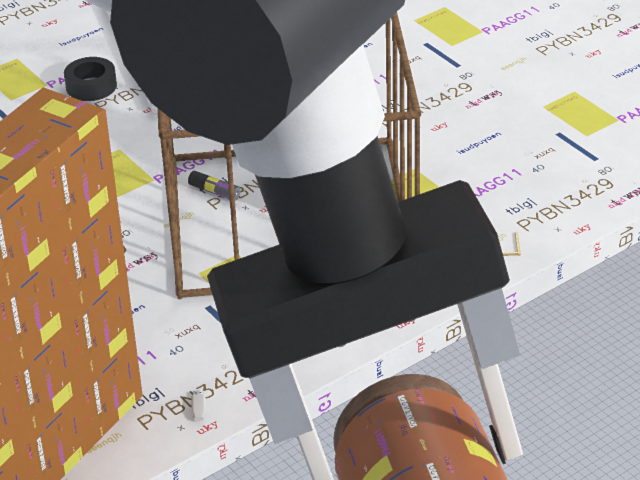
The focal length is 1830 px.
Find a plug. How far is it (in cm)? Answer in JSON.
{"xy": [198, 405], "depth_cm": 146.5}
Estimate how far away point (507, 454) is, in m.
0.914
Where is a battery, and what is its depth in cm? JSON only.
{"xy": [212, 184], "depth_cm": 168.0}
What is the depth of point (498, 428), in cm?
90.5
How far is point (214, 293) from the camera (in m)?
0.845
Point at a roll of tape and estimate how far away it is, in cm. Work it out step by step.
Location: (92, 86)
Opposite edges: (64, 79), (115, 79)
Apparent span = 115 − 64 = 51 px
Actual span ≈ 5.0 cm
Distance from the camera = focal length × actual span ÷ apparent span = 1830 × 5.0 ÷ 51 = 179.4 cm
